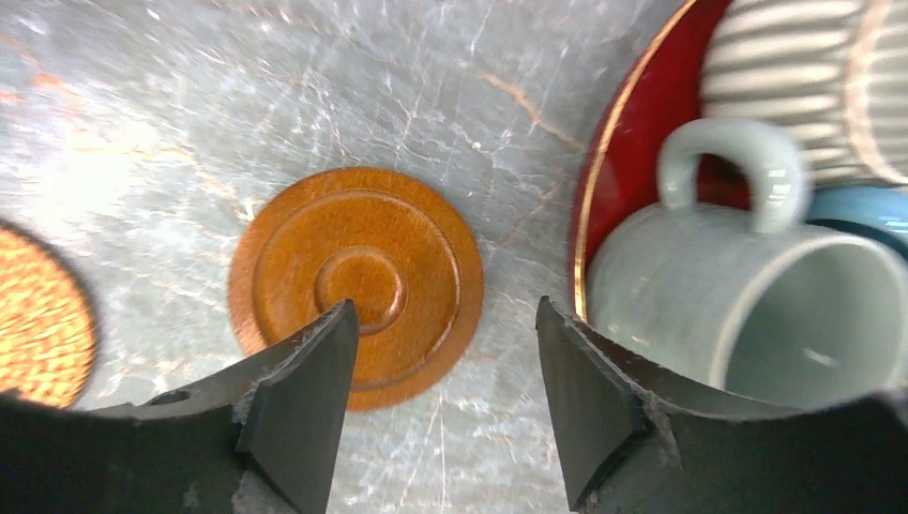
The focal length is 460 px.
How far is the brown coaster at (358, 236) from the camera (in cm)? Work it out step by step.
Real span ≈ 10.8 cm
Edge pixels: (252, 223), (469, 342)
Span in the image = sqrt((469 - 252)^2 + (342 - 223)^2) = 247 px
Depth = focal length * real span / span in the image = 460 * 10.8 / 247 = 20.1 cm
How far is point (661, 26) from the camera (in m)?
0.220
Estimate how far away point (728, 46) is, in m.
0.193
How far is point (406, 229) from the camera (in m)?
0.202
